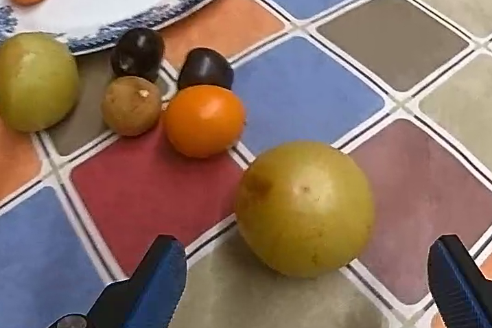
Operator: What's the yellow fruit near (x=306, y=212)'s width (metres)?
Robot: ~0.045 m
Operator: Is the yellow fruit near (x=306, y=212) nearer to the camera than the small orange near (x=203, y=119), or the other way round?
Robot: the yellow fruit
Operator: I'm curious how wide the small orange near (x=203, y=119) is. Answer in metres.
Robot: ~0.035 m
